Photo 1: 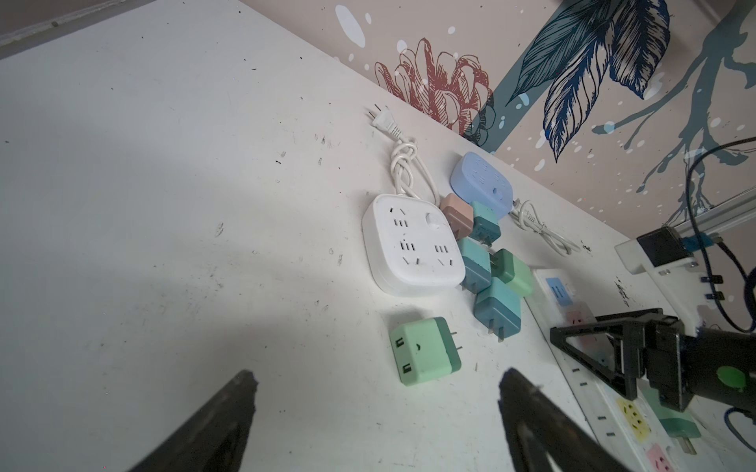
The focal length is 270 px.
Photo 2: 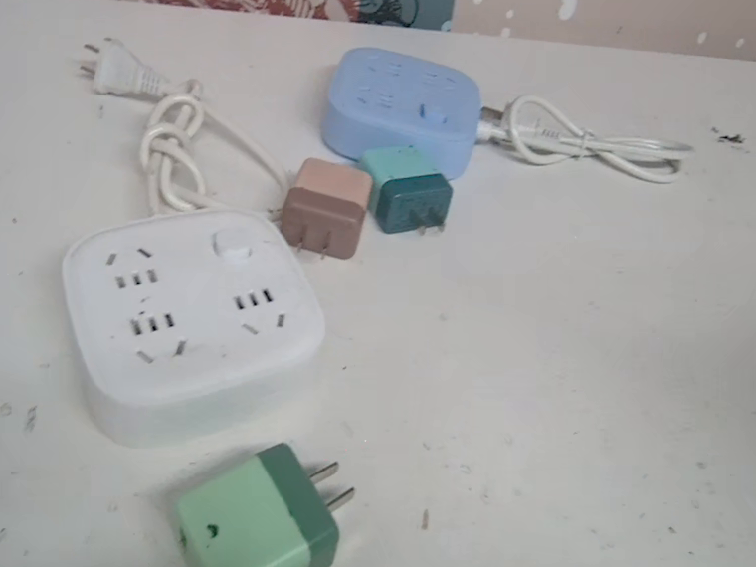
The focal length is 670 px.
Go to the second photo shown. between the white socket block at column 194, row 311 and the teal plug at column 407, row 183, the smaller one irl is the teal plug.
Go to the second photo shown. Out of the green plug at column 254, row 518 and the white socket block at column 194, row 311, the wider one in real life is the white socket block.
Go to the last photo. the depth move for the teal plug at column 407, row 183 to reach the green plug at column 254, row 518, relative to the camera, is closer
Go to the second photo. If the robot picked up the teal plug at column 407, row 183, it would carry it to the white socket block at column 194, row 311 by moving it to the left in the frame.
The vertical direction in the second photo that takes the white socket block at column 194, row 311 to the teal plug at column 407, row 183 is up.
